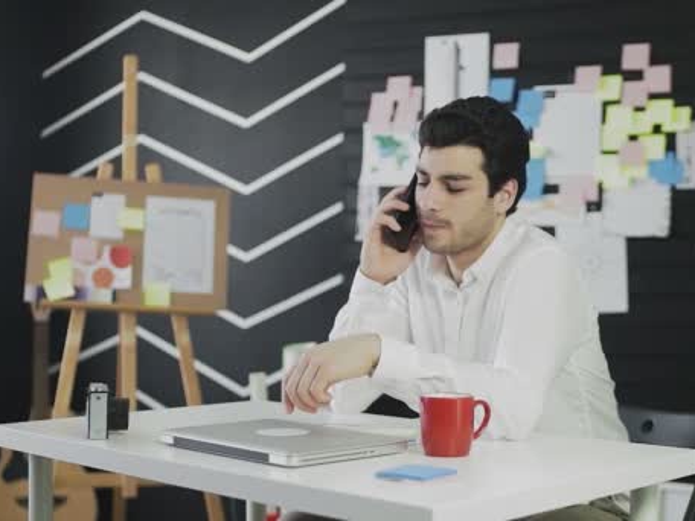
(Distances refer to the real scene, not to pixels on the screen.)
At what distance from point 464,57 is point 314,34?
0.62 metres

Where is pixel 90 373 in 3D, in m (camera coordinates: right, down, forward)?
(-1.02, 0.45, 4.40)

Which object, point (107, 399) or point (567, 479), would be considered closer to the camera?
point (567, 479)

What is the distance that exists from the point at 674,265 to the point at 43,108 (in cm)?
257

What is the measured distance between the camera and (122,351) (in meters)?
3.77

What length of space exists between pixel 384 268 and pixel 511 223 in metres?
0.27

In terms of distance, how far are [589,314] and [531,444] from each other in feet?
1.55

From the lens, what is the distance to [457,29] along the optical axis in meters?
3.66

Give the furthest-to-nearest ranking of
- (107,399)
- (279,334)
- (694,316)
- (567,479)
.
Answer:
(279,334)
(694,316)
(107,399)
(567,479)

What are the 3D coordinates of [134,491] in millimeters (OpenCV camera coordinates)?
(-706, 767, 3672)

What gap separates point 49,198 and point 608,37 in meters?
1.88

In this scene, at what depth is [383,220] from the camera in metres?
2.17

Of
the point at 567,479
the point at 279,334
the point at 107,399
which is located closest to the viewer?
the point at 567,479

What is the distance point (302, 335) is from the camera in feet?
13.1

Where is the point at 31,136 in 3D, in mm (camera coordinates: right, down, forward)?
(-1248, -491, 4380)

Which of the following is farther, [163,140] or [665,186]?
[163,140]

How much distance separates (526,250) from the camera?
192 cm

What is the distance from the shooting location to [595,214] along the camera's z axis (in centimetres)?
338

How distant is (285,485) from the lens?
1.29 meters

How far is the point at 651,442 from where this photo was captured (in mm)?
2014

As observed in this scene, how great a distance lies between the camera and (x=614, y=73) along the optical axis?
11.1ft

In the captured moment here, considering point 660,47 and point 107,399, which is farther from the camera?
point 660,47

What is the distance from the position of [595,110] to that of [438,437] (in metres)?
2.13
